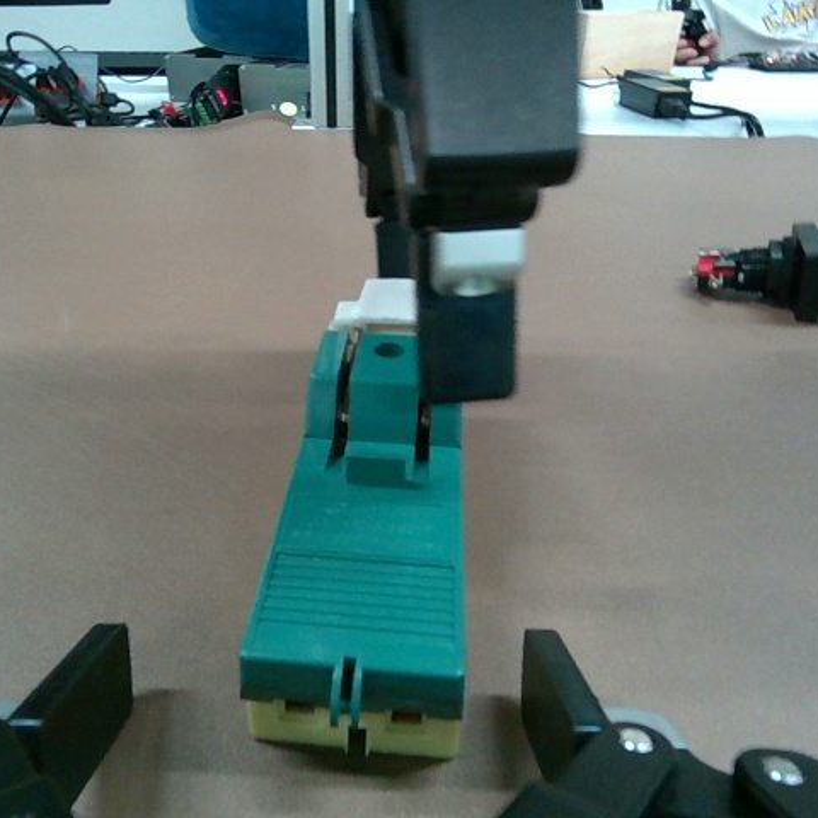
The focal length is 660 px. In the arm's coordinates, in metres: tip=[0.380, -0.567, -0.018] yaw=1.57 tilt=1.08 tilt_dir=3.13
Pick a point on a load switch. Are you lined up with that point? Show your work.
Load switch: pixel (367, 564)
Going straight down, the gripper lands at: (328, 666)
Error right in the picture ≈ 0.009 m
Error up in the picture ≈ -0.002 m
Picture right, in the arm's axes = (cos(yaw), sin(yaw)) = (cos(1.57), sin(1.57)) = (0.001, 1.000)
Picture up, in the arm's axes = (-sin(yaw), cos(yaw)) = (-1.000, 0.001)
Move = error right · picture right + error up · picture up = 0.009 · (0.001, 1.000) + (-0.002) · (-1.000, 0.001) = (0.002, 0.009) m
Goal = tip + move = (0.380, -0.567) + (0.002, 0.009) = (0.382, -0.558) m
Length of the move = √(0.002² + 0.009²) = 0.009 m
Lined up (within 0.02 m)? 0.009 < 0.02, so yes
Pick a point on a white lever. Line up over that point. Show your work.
White lever: pixel (374, 305)
Going straight down, the gripper lands at: (328, 666)
Error right in the picture ≈ 0.012 m
Error up in the picture ≈ 0.088 m
Picture right, in the arm's axes = (cos(yaw), sin(yaw)) = (cos(1.57), sin(1.57)) = (0.001, 1.000)
Picture up, in the arm's axes = (-sin(yaw), cos(yaw)) = (-1.000, 0.001)
Move = error right · picture right + error up · picture up = 0.012 · (0.001, 1.000) + 0.088 · (-1.000, 0.001) = (-0.088, 0.012) m
Goal = tip + move = (0.380, -0.567) + (-0.088, 0.012) = (0.292, -0.555) m
Length of the move = √((-0.088)² + 0.012²) = 0.089 m
Already lined up (within 0.02 m)? 0.089 ≥ 0.02, so no
